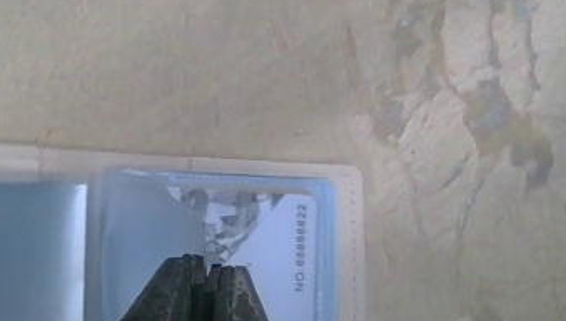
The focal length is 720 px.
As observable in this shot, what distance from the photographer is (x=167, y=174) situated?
0.197 m

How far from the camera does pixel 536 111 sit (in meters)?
0.280

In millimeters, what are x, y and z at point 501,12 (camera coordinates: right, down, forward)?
(83, -56, 276)

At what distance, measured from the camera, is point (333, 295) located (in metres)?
0.228

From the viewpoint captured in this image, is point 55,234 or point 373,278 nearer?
point 55,234

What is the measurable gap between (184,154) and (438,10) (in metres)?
0.112

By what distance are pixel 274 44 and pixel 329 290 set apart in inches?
3.12

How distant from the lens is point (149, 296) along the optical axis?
117 millimetres

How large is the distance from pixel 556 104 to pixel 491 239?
0.209ft

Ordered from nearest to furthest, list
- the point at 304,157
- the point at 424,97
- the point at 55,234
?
the point at 55,234, the point at 304,157, the point at 424,97

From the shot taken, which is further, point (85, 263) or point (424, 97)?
point (424, 97)

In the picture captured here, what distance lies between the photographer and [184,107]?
8.29 inches

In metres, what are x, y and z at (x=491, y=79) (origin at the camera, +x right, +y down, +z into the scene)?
(0.077, -0.030, 0.270)

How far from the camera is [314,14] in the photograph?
0.236 m

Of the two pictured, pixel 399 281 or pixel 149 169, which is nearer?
pixel 149 169

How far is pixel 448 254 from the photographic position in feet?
0.827

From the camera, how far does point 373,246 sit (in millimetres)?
237

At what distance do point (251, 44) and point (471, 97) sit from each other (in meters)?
0.089

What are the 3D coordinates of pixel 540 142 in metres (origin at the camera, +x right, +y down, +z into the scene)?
(0.098, -0.007, 0.279)

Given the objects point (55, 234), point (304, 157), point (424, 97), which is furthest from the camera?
point (424, 97)

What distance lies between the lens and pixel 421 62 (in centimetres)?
25.5

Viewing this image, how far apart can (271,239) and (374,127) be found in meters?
0.070
